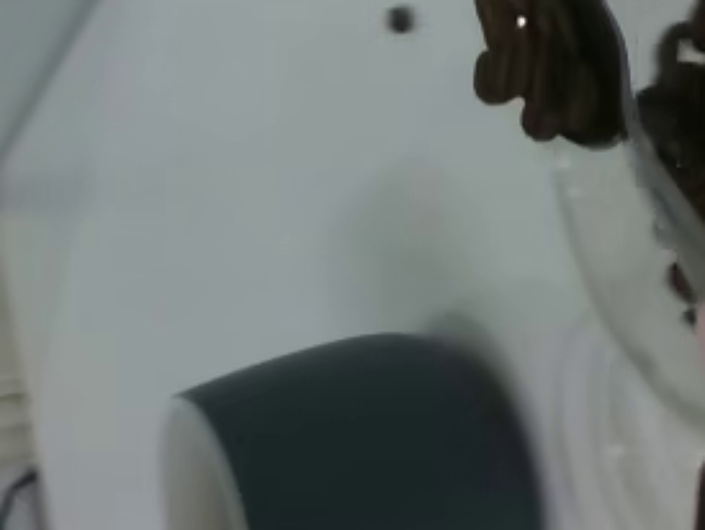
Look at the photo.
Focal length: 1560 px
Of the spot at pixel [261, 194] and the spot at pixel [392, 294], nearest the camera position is the spot at pixel [392, 294].
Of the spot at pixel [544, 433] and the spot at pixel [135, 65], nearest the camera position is the spot at pixel [544, 433].
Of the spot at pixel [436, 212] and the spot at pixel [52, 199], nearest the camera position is the spot at pixel [436, 212].
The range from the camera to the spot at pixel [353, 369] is 431 millimeters.
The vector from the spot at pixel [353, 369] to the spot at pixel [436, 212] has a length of 60 millimeters.
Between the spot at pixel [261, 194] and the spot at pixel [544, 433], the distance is 193 millimeters.
